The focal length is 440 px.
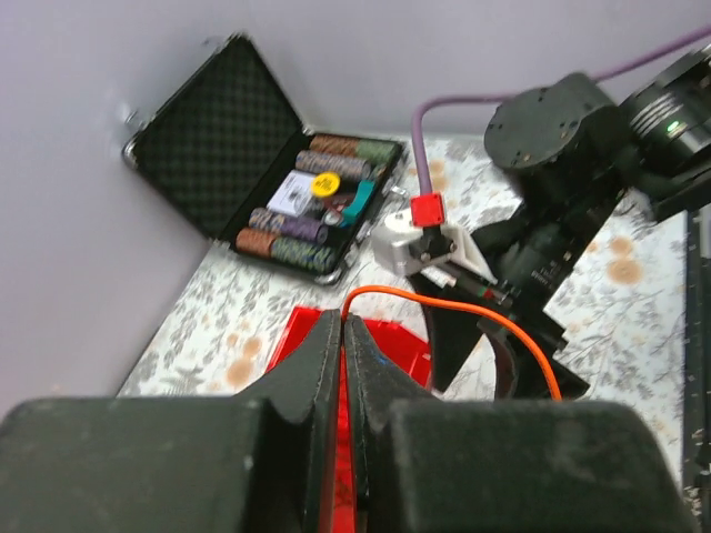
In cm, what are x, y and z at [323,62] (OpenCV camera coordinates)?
(-4.3, -39.1, 81.5)

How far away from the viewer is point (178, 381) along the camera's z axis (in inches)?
25.10

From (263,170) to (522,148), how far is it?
1.967 feet

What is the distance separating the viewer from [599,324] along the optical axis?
52.2 cm

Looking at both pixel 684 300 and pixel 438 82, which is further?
pixel 438 82

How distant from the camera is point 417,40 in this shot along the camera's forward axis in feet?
2.295

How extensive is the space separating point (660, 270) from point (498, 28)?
1.330ft

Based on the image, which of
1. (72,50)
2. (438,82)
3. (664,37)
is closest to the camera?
(72,50)

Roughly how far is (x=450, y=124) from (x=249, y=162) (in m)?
0.372

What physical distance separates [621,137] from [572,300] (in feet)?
1.109

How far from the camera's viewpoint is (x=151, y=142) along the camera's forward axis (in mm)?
612

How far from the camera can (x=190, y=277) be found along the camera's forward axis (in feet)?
2.474

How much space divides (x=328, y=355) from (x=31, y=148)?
569 millimetres

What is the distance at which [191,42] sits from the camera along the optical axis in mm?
689

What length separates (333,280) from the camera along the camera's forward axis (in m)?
0.631

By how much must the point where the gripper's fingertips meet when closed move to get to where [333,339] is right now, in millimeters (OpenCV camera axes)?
(-2, 0, -34)

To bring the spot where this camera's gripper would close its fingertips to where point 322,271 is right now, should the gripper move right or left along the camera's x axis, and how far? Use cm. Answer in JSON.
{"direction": "left", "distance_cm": 3.4}

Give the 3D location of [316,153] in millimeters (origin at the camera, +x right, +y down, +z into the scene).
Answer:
(-55, -208, 777)

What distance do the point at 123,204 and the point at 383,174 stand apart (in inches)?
15.57

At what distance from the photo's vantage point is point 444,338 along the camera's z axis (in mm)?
374

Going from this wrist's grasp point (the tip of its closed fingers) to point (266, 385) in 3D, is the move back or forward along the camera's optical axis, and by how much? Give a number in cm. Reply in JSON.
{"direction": "back", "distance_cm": 6.5}

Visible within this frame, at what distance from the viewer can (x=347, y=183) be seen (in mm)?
748

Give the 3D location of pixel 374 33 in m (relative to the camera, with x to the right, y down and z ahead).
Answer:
(0.047, -0.395, 0.721)

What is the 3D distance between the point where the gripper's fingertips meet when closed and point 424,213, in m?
0.127

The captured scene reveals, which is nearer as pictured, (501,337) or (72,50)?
(501,337)

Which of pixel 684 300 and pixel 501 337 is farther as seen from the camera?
pixel 684 300

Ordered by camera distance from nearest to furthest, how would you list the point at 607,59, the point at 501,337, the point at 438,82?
the point at 501,337, the point at 607,59, the point at 438,82
